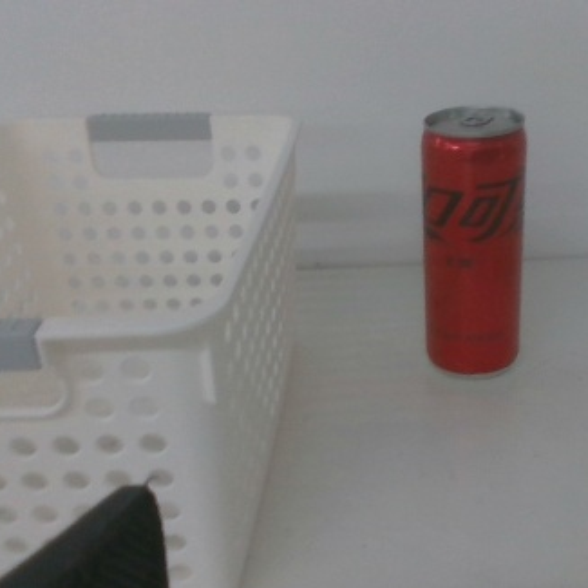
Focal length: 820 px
Prompt: How much jaw opening does the can require (metres)? Digits only.
Response: 0.053

Prompt: Compute the norm of the vector from the dustbin @ (172, 236) to the can @ (471, 243). [metres] Digits only.
Response: 0.183

Prompt: What is the depth value of the dustbin (metres)? Digits only.
Response: 0.494

